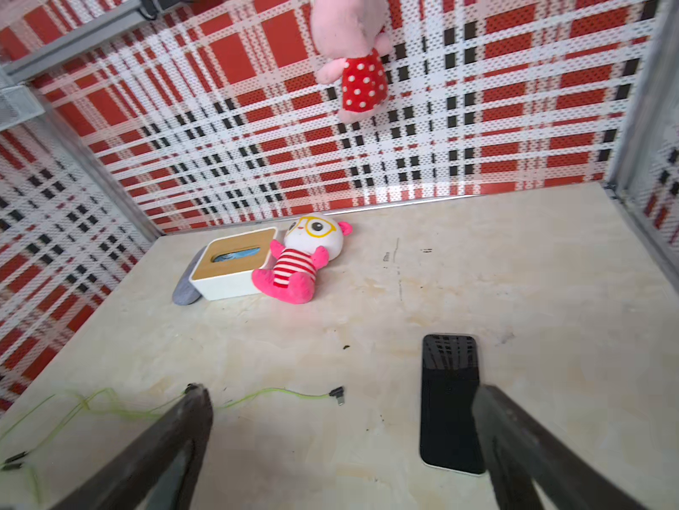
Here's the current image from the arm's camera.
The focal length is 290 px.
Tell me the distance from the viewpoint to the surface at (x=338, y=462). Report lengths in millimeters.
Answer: 343 millimeters
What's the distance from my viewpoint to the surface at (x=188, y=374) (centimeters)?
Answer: 50.0 centimeters
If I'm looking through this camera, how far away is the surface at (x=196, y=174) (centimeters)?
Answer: 76.3 centimeters
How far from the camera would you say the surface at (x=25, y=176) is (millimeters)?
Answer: 666 millimeters
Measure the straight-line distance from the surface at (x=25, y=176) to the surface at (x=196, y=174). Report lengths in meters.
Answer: 0.370 meters
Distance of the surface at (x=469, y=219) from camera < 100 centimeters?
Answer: yep
